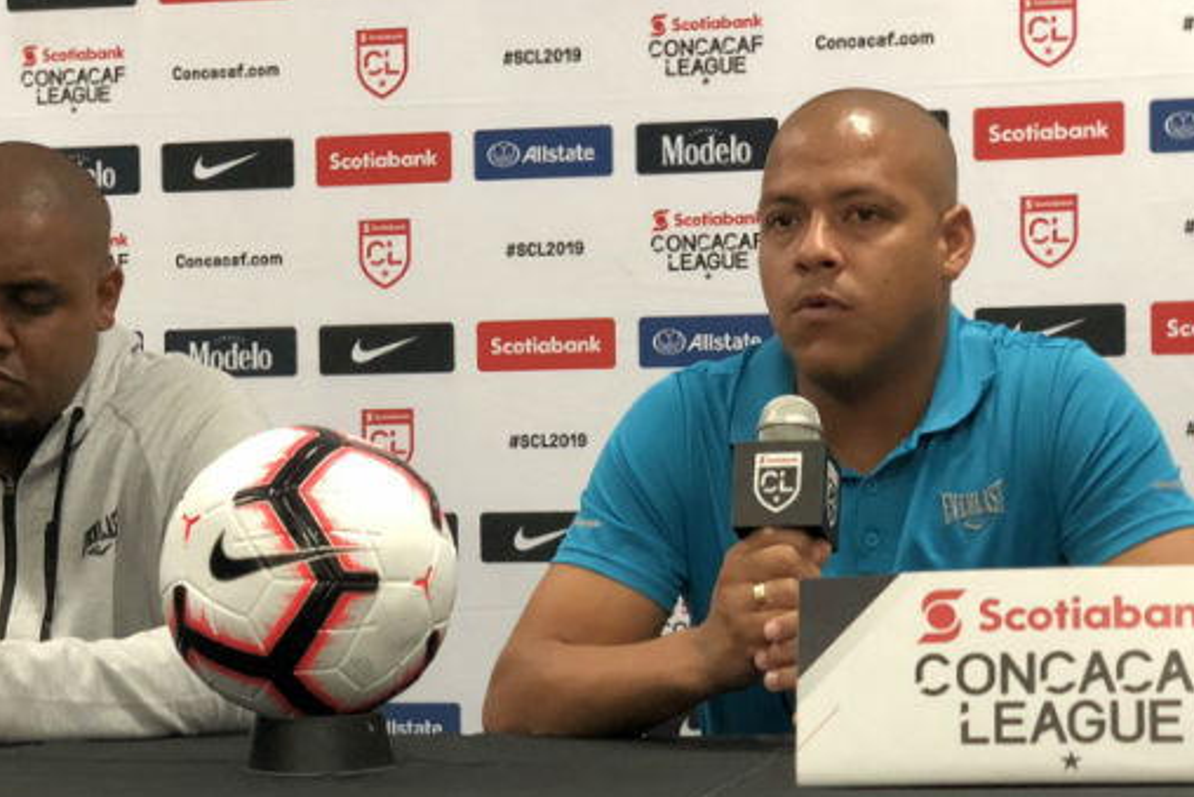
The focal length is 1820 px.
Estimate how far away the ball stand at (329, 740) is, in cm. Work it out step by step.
Opposite edges: (250, 749), (391, 741)
Actual size ≈ 10.9 cm
Apparent size = √((391 - 250)² + (749 - 741)²) = 141 px
Distance = focal length × actual size / apparent size = 1820 × 10.9 / 141 = 140.7 cm
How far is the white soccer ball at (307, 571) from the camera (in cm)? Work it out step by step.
Opposite edges: (159, 571), (456, 571)
Actual size ≈ 22.3 cm
Apparent size = 456 - 159 = 297 px
Distance = focal length × actual size / apparent size = 1820 × 22.3 / 297 = 136.7 cm
